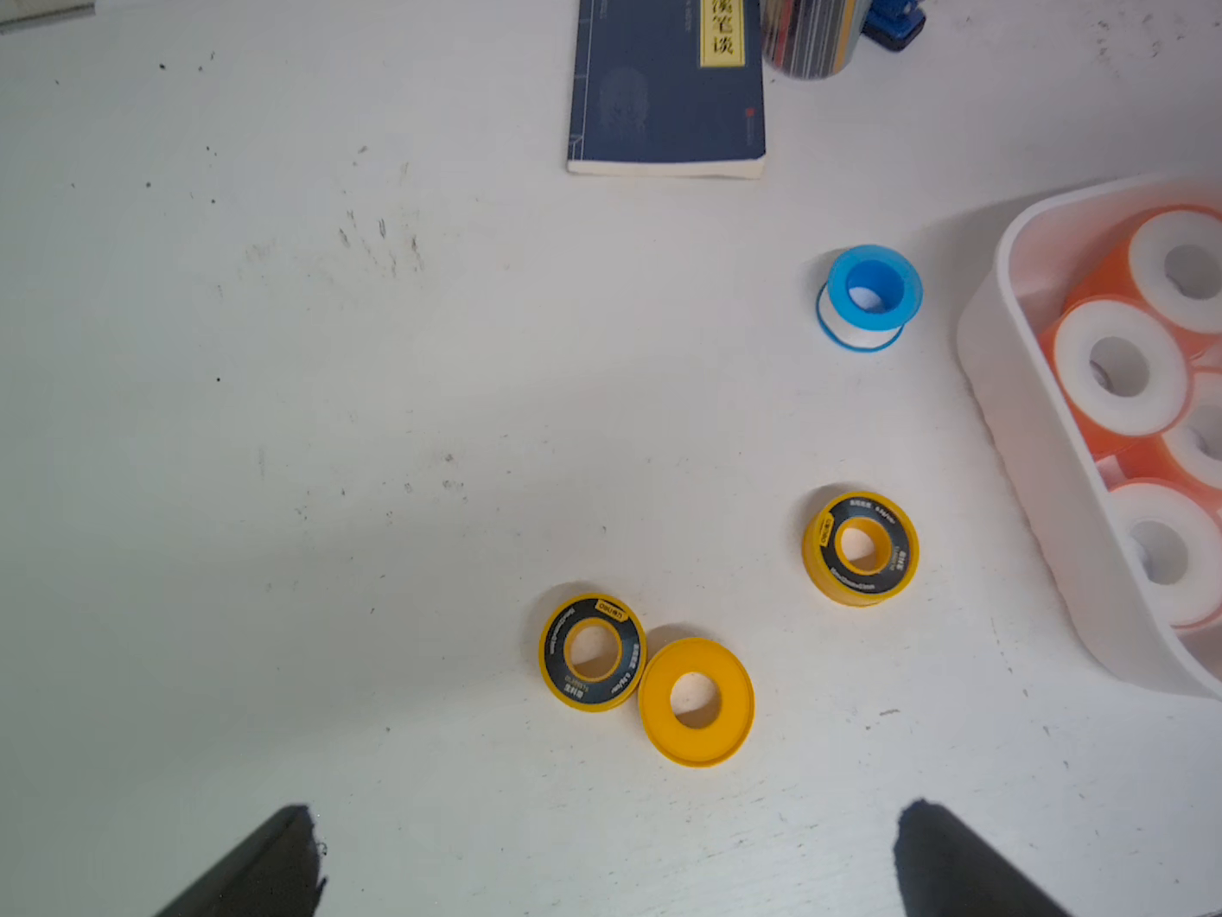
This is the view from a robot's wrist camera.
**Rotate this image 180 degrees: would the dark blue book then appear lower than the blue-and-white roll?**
Yes

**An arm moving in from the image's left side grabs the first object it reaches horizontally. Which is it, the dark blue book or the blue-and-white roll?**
The dark blue book

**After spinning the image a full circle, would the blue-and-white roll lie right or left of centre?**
Right

